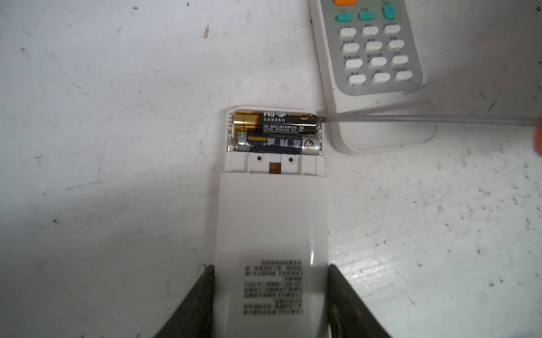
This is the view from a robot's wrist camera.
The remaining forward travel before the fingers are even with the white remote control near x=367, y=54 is 5.6 centimetres.
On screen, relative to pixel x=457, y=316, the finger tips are higher.
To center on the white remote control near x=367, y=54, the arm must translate right.
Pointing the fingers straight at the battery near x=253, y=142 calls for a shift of 0.8 centimetres left and 5.3 centimetres up.
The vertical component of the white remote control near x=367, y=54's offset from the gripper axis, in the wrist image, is 9.1 centimetres up.
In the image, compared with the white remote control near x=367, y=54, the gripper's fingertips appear lower.
